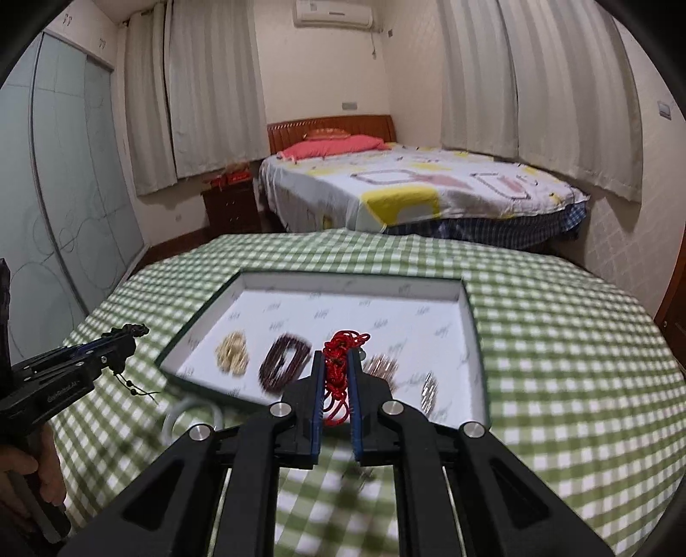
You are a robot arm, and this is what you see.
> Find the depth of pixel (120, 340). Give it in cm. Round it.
Somewhere near 16 centimeters.
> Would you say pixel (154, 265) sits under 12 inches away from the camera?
nope
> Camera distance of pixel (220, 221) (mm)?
Pixel (220, 221) sits about 2055 millimeters away.
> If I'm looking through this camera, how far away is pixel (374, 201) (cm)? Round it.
58 centimeters, roughly.
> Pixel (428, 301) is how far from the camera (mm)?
Depth: 331 millimeters.
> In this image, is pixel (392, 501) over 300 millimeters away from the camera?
nope
